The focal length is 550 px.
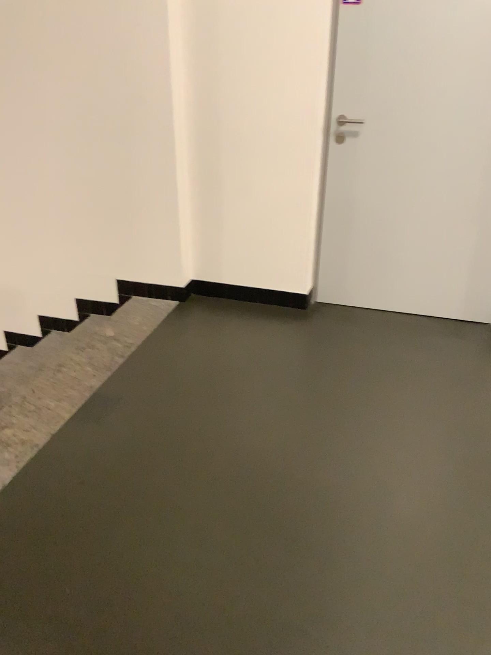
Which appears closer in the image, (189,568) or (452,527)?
(189,568)

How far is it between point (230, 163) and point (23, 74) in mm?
1191

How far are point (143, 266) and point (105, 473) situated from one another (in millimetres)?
1541

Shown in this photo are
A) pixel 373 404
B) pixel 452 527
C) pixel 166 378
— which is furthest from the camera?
pixel 166 378

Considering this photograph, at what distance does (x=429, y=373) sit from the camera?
255 centimetres

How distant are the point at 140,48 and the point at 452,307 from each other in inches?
82.5

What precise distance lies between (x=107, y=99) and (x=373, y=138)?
1.37 meters

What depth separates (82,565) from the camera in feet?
5.26

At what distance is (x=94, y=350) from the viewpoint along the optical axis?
271cm

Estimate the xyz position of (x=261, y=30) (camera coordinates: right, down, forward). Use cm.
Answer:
(8, -136, 256)

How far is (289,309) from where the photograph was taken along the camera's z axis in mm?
3129

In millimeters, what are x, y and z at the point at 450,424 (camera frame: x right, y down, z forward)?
(834, 423, 2213)

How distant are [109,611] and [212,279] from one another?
2.07m

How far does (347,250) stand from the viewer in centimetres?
305

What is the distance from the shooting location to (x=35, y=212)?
10.6 ft

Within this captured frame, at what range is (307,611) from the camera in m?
1.48

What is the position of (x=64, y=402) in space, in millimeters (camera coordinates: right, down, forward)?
(-764, 344, 2309)

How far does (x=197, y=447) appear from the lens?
81.6 inches

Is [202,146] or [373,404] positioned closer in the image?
[373,404]

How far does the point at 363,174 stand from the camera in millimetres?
2838

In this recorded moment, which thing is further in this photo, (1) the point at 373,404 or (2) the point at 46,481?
(1) the point at 373,404

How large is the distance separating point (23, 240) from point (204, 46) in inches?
62.9

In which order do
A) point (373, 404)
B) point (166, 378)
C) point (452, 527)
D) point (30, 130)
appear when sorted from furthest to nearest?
1. point (30, 130)
2. point (166, 378)
3. point (373, 404)
4. point (452, 527)
